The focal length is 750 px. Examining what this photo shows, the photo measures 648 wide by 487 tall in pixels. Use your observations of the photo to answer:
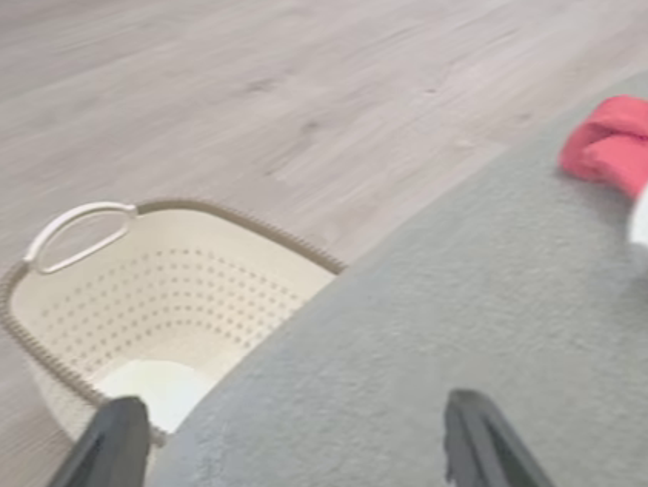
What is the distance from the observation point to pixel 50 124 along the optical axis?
3.860 feet

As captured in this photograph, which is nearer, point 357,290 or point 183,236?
point 357,290

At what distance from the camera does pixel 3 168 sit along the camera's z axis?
3.480ft

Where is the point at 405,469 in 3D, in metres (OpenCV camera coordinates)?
(0.024, 0.066, 0.215)

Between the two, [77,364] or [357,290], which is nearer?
[357,290]

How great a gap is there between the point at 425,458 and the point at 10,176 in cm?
95.7

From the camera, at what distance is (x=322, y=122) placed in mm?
1216

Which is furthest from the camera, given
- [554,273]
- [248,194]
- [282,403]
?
[248,194]

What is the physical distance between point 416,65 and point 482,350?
122.5 cm

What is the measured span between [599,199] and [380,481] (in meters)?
0.176

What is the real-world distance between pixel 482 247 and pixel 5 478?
1.670 ft

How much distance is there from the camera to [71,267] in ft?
2.192

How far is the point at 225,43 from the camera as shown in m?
1.470

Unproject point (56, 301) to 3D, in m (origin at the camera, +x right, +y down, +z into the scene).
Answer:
(-0.237, 0.051, 0.656)

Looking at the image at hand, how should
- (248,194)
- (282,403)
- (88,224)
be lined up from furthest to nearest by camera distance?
(248,194)
(88,224)
(282,403)

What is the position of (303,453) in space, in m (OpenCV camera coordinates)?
(-0.006, 0.065, 0.226)

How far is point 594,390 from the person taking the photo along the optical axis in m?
0.231

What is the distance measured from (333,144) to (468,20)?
61.9 centimetres

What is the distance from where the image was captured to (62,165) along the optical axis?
3.527 feet

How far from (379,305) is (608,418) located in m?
0.094

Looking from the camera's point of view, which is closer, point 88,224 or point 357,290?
point 357,290

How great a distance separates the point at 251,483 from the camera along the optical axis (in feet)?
0.732

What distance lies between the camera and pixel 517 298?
0.897 ft
